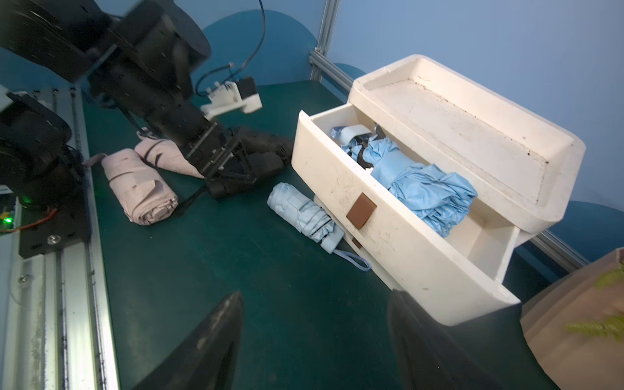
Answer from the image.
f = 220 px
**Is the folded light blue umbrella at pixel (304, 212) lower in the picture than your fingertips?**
No.

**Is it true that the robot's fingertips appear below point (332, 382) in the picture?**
No.

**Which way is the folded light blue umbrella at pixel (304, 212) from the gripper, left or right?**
Left.

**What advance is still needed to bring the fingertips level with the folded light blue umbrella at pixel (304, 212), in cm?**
Approx. 28.5 cm.

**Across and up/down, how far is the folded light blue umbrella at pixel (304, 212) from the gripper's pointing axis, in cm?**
1.7 cm to the left, 14.0 cm down.

